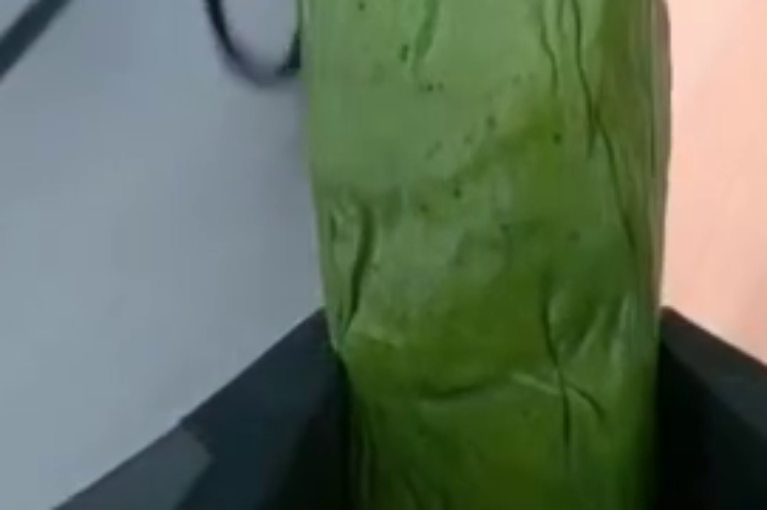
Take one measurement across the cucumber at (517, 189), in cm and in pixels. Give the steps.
Real span ≈ 3.3 cm
Opposite edges: (313, 200), (666, 182)
Span in pixels = √((666 - 313)² + (200 - 182)²) = 353 px
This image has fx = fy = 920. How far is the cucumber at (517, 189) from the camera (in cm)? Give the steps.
Depth = focal length · real span / span in pixels = 920 · 3.3 / 353 = 8.6 cm
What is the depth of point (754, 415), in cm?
7.6
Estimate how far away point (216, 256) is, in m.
1.333
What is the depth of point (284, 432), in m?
0.074
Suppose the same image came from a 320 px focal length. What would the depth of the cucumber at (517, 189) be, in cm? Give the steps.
Depth = focal length · real span / span in pixels = 320 · 3.3 / 353 = 3.0 cm
